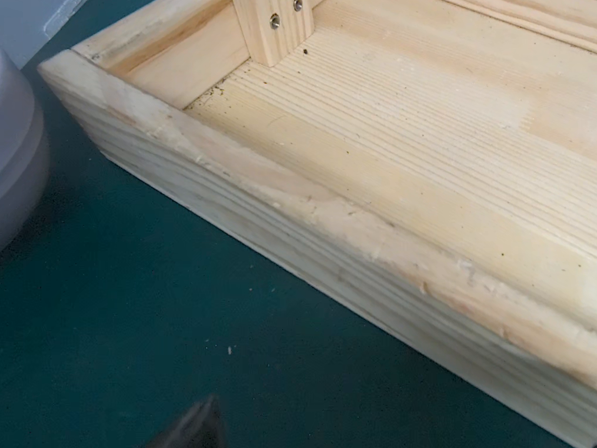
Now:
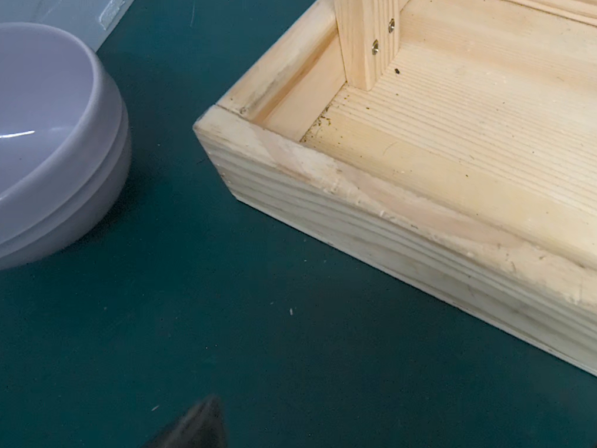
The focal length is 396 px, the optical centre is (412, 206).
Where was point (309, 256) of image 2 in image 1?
[255, 284]
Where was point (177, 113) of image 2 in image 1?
hidden
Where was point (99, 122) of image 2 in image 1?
out of view
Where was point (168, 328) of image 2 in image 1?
[76, 374]
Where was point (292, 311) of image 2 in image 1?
[229, 350]
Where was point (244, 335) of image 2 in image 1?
[169, 381]
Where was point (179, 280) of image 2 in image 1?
[95, 315]
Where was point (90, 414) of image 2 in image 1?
out of view
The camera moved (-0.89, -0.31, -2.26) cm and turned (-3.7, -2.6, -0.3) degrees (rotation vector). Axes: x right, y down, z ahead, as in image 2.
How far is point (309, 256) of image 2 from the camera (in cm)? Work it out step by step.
In image 1: (255, 284)
Lens distortion: small
Corrected for the turn = (255, 284) rotated by (3.7, 2.6, 0.3) degrees = (277, 256)
Disparity in x = 277 - 309 = -32 px
Pixels from centre = 277 - 412 = -135 px
Depth = (focal length * move right - pixels from centre * move ahead) / disparity = (396 * (-0.89) - (-135) * (-2.26)) / (-32) = (-352.44 - 305.1) / (-32) = -657.54 / (-32) = 20.5 cm
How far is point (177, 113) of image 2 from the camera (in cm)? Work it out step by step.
In image 1: hidden, so can't triangulate
Depth by eye ~ 25.0 cm
